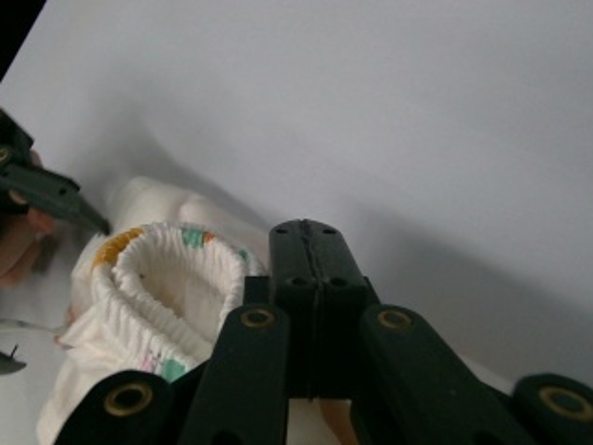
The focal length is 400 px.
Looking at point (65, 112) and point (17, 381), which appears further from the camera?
point (65, 112)

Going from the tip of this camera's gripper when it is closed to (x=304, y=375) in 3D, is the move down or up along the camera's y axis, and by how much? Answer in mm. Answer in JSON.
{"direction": "down", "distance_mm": 22}

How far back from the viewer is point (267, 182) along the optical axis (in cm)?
15.2

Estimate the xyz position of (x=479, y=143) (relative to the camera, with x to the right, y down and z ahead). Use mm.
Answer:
(48, -21, 111)

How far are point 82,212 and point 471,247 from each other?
0.139 meters

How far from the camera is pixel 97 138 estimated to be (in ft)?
0.825

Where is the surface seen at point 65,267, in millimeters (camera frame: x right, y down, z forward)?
(-133, 26, 221)

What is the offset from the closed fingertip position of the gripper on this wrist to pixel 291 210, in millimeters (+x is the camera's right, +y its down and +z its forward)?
(-1, -11, 28)

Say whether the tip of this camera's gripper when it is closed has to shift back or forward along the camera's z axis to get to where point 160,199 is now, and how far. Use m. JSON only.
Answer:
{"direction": "forward", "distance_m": 0.045}

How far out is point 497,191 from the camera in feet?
0.343

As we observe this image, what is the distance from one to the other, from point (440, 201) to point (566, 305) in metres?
0.037

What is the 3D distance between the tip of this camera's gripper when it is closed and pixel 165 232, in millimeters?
38

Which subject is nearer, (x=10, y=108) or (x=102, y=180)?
(x=102, y=180)

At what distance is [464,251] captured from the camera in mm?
105

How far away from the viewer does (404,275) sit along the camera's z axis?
0.364 feet

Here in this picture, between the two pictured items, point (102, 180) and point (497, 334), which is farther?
point (102, 180)

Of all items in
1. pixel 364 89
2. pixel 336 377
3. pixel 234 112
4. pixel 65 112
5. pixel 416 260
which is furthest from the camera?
pixel 65 112

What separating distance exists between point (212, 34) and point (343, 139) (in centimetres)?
11.7

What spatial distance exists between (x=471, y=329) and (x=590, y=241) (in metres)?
0.031

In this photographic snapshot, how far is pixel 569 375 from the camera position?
8.6cm

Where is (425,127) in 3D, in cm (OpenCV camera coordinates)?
(3.7, -2.8, 12.1)

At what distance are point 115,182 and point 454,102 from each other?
17.8cm

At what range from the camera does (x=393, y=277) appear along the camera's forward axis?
0.369 ft

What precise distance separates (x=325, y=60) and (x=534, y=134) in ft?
0.262

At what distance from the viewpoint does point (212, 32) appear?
0.209 metres

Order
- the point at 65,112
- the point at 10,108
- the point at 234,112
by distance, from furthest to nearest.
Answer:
1. the point at 10,108
2. the point at 65,112
3. the point at 234,112

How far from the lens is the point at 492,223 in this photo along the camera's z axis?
103mm
